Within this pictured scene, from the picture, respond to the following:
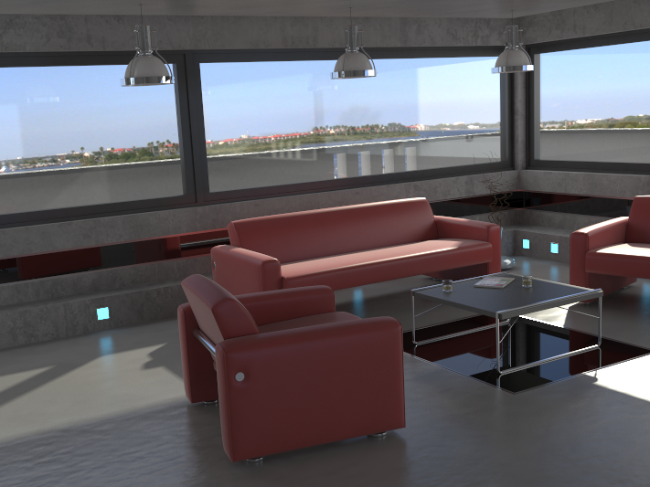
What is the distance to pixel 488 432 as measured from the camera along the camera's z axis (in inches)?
179

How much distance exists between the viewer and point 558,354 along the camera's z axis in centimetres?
588

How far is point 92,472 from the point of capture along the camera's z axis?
167 inches

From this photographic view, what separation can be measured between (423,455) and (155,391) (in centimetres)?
207

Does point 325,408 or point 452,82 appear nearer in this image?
point 325,408

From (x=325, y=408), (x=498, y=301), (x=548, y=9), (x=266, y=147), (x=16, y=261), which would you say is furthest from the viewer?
(x=266, y=147)

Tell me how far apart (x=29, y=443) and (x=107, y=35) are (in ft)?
13.1

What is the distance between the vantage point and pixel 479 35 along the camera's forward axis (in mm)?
9516

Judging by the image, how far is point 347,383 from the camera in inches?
172

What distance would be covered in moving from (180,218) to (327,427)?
3.93 m

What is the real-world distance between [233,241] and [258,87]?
183 cm

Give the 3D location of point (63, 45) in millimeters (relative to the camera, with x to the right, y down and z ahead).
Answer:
(-2283, -1731, 7066)

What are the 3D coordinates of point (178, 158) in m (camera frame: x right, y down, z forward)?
(-1.43, -0.83, 7.89)

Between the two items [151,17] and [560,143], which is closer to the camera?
[151,17]

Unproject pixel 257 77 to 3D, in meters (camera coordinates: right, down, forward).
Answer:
(-0.69, -1.68, 8.25)

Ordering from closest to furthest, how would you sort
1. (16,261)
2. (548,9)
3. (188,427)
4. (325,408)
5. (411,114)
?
(325,408)
(188,427)
(16,261)
(548,9)
(411,114)

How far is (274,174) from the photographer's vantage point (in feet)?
27.8

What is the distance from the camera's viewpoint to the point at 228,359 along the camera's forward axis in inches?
162

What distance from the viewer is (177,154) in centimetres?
789

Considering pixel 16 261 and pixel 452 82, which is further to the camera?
pixel 452 82

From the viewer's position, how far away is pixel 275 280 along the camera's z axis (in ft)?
21.6

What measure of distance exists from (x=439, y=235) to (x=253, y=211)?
1914mm

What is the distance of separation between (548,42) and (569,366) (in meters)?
5.18
